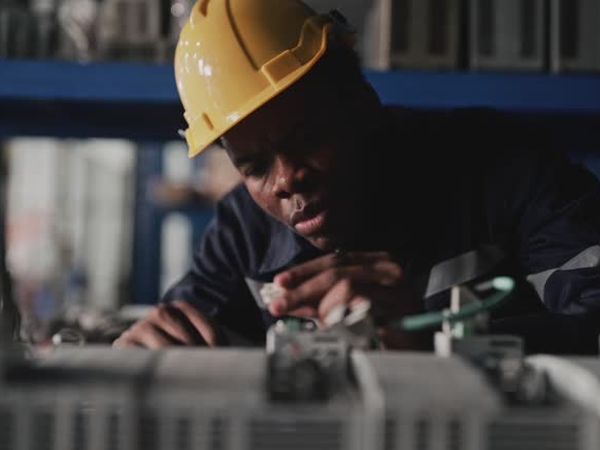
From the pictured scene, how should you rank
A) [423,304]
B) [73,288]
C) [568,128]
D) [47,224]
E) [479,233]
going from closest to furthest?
[423,304], [479,233], [568,128], [73,288], [47,224]

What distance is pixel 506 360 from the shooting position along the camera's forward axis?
0.58 metres

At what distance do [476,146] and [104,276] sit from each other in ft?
24.0

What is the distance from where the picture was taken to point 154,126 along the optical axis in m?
1.92

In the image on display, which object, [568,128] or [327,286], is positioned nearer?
[327,286]

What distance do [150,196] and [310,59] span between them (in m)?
2.72

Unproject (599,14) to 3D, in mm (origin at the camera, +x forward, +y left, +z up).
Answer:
(1543, -626, 441)

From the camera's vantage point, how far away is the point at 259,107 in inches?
46.3

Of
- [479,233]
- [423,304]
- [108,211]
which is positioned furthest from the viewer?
[108,211]

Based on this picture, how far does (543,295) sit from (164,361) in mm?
850

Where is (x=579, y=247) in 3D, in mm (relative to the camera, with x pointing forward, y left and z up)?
(1142, -432, -35)

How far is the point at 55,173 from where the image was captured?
7.17 meters

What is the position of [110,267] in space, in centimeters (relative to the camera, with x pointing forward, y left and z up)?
(828, 205, -46)

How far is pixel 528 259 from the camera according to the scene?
1.27 metres

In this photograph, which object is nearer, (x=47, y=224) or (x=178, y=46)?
(x=178, y=46)

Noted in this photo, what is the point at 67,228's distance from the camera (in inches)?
298

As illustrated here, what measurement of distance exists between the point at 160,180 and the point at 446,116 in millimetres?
2689

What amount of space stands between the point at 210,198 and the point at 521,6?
286 centimetres

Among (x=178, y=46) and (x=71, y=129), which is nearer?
(x=178, y=46)

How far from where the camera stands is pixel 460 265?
1363mm

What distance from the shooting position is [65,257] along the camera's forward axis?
7.04 metres

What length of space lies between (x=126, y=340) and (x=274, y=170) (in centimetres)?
33

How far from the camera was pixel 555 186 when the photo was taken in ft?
4.02
